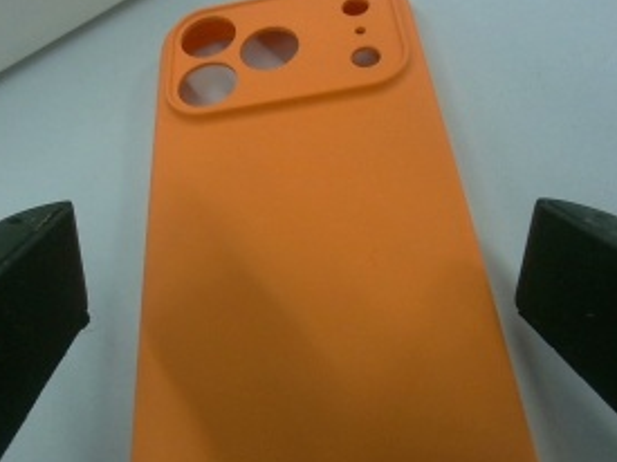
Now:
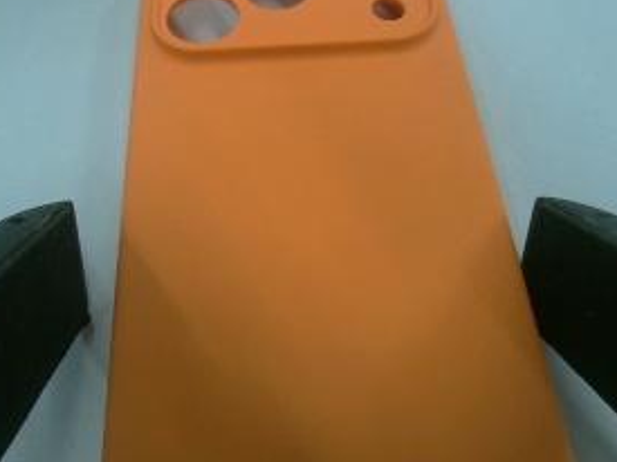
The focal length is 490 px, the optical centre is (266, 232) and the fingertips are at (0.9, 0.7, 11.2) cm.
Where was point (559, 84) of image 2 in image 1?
[539, 103]
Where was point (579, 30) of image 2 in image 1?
[558, 50]
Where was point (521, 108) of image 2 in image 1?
[502, 129]
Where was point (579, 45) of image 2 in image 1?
[558, 65]
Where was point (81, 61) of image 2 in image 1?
[115, 131]
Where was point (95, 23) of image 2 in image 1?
[125, 97]
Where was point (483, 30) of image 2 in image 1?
[464, 61]
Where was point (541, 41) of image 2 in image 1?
[520, 65]
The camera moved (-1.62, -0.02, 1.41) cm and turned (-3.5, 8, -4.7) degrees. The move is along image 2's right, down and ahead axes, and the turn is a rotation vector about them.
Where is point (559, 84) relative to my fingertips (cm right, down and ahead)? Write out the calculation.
Same point in image 1: (539, 103)
Lens distortion: small
Without the rotation = (539, 103) rotated by (3.5, -8, 4.7) degrees = (469, 99)
Parallax in x = 469 - 559 = -90 px
Pixels from centre = 469 - 266 = 203 px
Depth = (focal length · move right - pixels from centre · move ahead) / parallax = (490 · (-1.62) - 203 · 1.41) / (-90) = (-793.8 - 286.23) / (-90) = -1080.03 / (-90) = 12.0 cm
Right of the camera = (x - centre x) · depth / focal length = (559 - 266) · 12.0 / 490 = 7.2 cm
Down from the camera = (y - centre y) · depth / focal length = (84 - 232) · 12.0 / 490 = -3.6 cm
From the fingertips = (right, down, depth) - fingertips = (7.2, -3.6, 12.0) - (0.9, 0.7, 11.2) = (6.3, -4.3, 0.8) cm
If I closed now, would that point be between the fingertips? no
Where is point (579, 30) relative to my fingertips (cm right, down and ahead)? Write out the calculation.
Same point in image 1: (558, 50)
Lens distortion: small
Without the rotation = (558, 50) rotated by (3.5, -8, 4.7) degrees = (491, 50)
Parallax in x = 491 - 579 = -88 px
Pixels from centre = 491 - 266 = 225 px
Depth = (focal length · move right - pixels from centre · move ahead) / parallax = (490 · (-1.62) - 225 · 1.41) / (-88) = (-793.8 - 317.25) / (-88) = -1111.05 / (-88) = 12.6 cm
Right of the camera ≈ 8.2 cm
Down from the camera ≈ -5.3 cm
From the fingertips = (right, down, depth) - fingertips = (8.2, -5.3, 12.6) - (0.9, 0.7, 11.2) = (7.3, -6.0, 1.4) cm
If I closed now, would that point be between the fingertips? no
